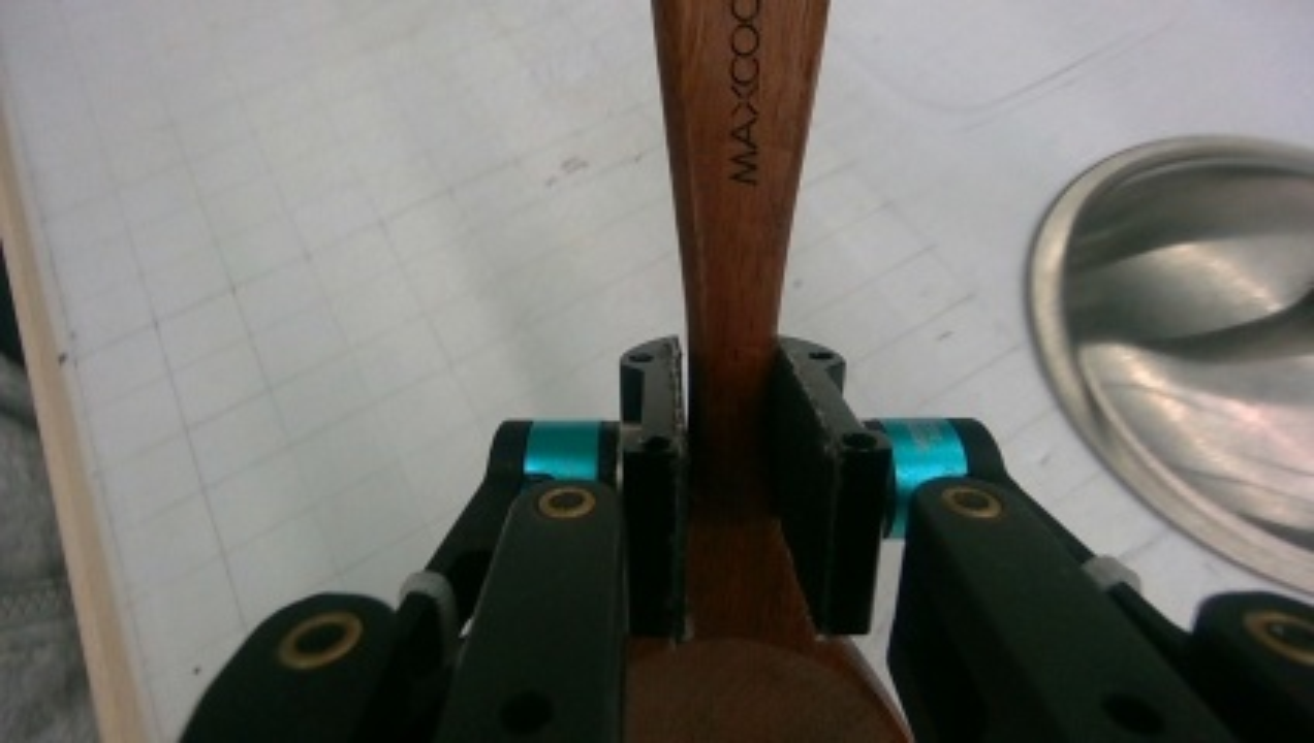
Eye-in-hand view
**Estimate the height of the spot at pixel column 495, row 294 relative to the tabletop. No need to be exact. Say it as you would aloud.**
zero centimetres

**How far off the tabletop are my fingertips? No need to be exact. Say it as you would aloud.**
seven centimetres

